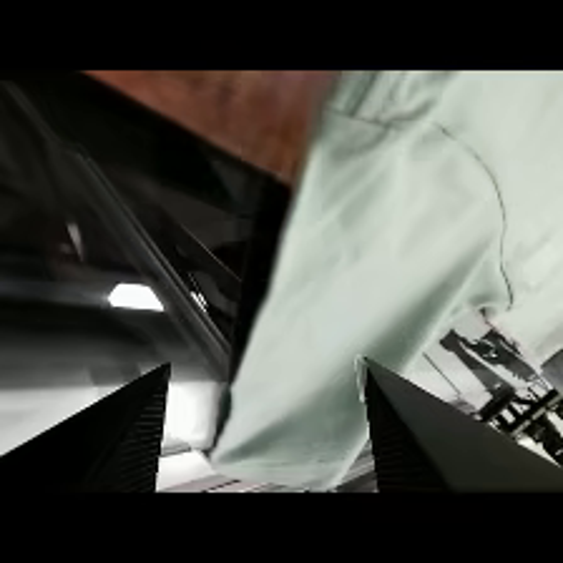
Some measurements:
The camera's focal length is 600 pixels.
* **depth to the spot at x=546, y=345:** 73.5 cm.
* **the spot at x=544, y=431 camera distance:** 253.8 cm.
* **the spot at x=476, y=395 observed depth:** 72.8 cm.
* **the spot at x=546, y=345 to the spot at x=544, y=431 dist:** 205.6 cm.
